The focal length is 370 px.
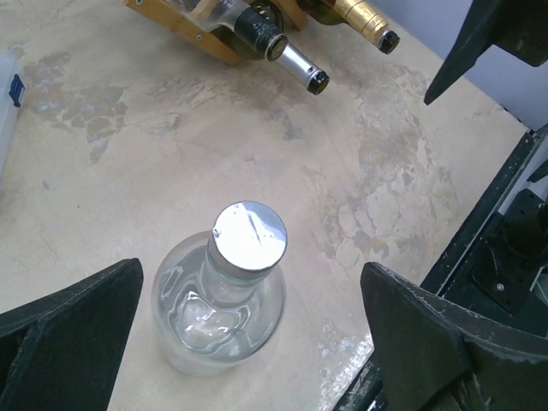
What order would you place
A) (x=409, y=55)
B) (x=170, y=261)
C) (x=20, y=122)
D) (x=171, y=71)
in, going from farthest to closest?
1. (x=409, y=55)
2. (x=171, y=71)
3. (x=20, y=122)
4. (x=170, y=261)

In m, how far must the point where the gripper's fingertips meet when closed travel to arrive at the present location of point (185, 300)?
0.089

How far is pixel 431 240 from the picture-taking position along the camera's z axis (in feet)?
1.574

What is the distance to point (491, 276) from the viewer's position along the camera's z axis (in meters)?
0.463

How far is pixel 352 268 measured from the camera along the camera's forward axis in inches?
17.07

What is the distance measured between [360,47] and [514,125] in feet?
0.967

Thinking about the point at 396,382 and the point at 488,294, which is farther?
the point at 488,294

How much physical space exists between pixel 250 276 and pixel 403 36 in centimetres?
65.5

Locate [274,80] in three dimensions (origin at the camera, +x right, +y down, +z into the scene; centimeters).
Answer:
(0.0, -18.3, 53.9)

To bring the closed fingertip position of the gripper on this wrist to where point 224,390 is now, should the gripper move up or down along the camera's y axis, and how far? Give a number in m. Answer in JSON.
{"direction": "down", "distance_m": 0.148}

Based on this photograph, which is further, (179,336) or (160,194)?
(160,194)

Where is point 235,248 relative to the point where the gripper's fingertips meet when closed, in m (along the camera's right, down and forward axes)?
(-0.007, -0.007, 0.007)

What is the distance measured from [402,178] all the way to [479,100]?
0.256 metres

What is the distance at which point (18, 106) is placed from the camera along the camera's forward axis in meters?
0.399

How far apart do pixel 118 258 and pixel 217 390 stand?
0.163 meters

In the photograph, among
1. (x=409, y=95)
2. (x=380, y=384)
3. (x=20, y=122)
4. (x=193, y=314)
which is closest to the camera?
(x=193, y=314)

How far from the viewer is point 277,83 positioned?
21.17 inches

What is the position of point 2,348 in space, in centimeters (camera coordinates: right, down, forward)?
(-5.2, 2.7, 6.9)

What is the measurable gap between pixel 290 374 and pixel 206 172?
242mm

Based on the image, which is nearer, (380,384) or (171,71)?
(380,384)

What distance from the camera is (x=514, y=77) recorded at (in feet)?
2.089

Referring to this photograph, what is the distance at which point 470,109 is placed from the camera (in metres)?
0.620

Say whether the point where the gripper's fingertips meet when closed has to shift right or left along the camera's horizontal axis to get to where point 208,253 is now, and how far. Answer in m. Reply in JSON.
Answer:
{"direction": "left", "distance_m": 0.020}

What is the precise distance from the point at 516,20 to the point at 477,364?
294mm

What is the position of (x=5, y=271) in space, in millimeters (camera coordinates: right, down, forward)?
(-254, 63, 342)

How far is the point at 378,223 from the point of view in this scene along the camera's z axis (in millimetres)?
471

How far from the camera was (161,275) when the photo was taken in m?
0.236
